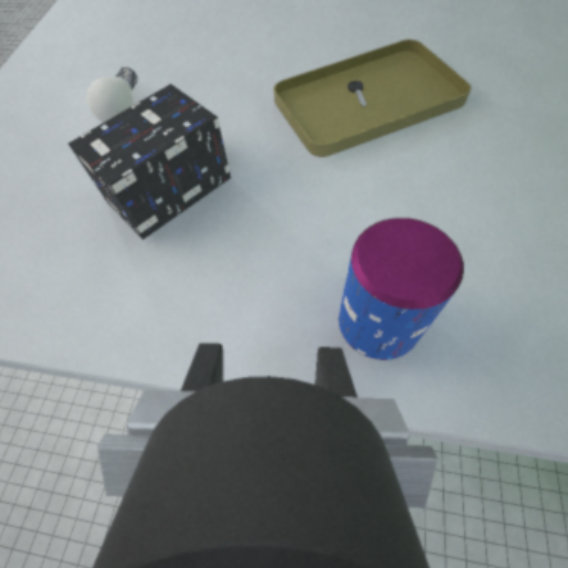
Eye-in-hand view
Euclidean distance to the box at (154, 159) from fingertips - 27.0 cm
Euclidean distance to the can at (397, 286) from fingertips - 11.6 cm
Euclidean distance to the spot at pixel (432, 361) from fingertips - 21.4 cm
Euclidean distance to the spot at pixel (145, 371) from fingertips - 21.0 cm
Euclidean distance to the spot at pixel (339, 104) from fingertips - 44.0 cm
